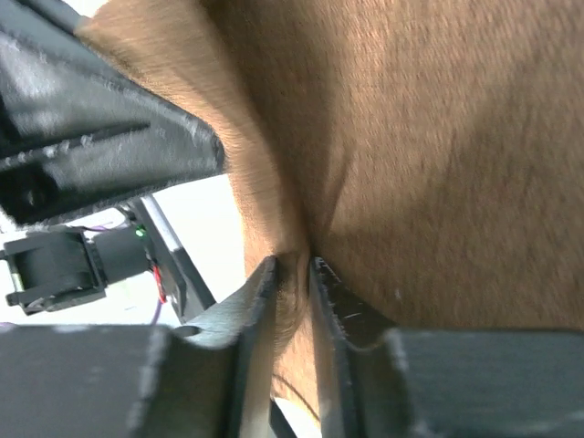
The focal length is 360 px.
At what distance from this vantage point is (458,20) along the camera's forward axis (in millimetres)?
78

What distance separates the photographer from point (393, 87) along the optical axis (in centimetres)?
9.8

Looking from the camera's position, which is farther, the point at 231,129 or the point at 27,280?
the point at 27,280

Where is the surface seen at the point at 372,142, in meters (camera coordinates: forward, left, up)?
(0.112, -0.025, 0.024)

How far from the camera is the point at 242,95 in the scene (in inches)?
5.22

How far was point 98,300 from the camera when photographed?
0.398 metres

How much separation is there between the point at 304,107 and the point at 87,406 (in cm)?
11.9

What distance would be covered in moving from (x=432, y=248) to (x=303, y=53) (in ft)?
0.255

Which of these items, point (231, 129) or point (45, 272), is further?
point (45, 272)

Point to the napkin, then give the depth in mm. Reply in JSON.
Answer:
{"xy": [438, 137], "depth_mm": 90}

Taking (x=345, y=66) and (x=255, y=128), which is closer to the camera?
(x=345, y=66)

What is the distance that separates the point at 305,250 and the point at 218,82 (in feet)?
0.243

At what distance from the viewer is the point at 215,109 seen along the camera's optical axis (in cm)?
12.6

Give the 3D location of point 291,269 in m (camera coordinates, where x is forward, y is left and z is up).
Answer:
(0.150, 0.001, -0.022)

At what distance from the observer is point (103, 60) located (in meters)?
0.115

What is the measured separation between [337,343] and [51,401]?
4.3cm

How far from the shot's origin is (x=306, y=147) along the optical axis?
5.42 inches

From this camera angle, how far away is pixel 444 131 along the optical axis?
8.9 cm
